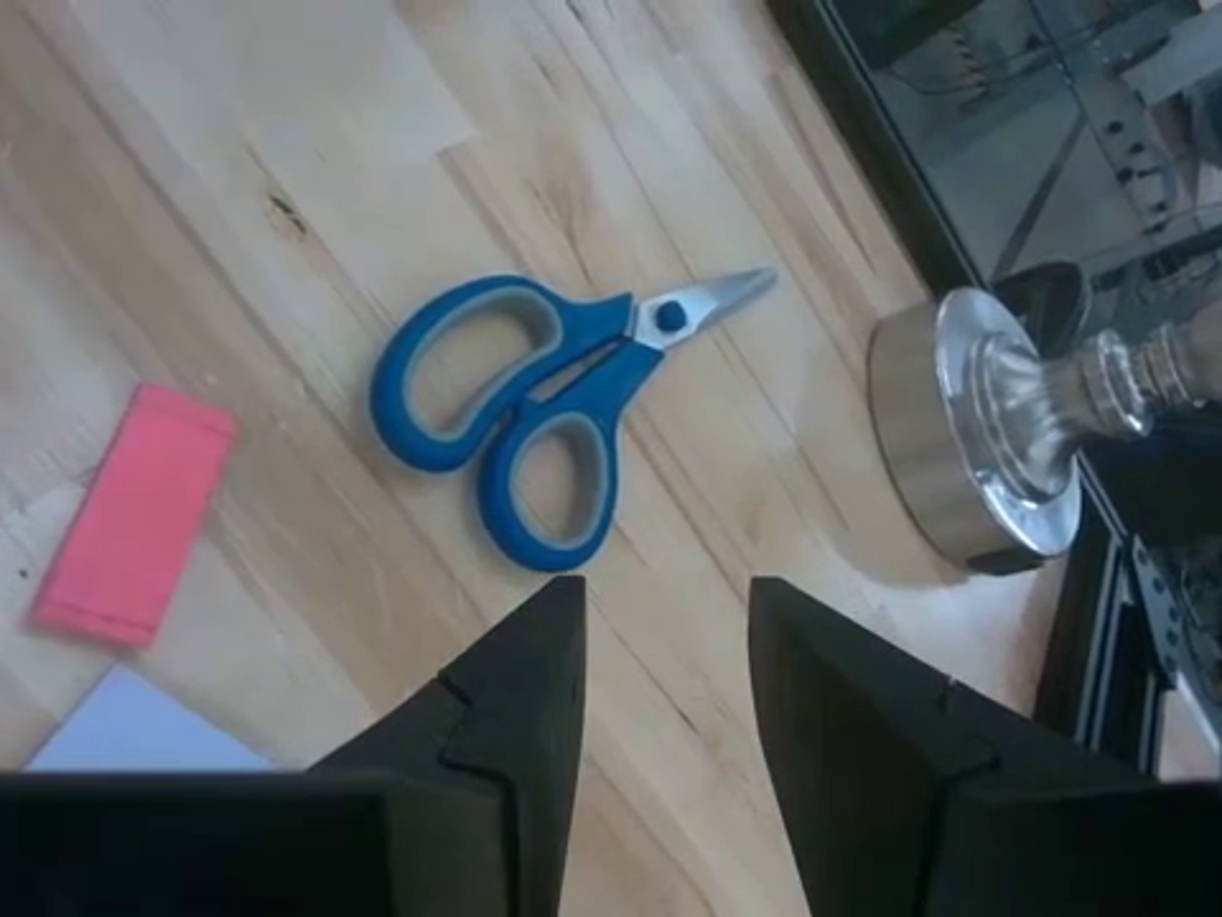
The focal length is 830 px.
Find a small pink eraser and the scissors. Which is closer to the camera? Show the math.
Small pink eraser: pixel (120, 559), depth ≈ 14.7 cm
Scissors: pixel (614, 329), depth ≈ 24.4 cm
Compare the depths: 14.7 < 24.4
Answer: small pink eraser
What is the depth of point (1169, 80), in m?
3.344
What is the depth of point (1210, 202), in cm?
331.0
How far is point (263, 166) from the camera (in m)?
0.195
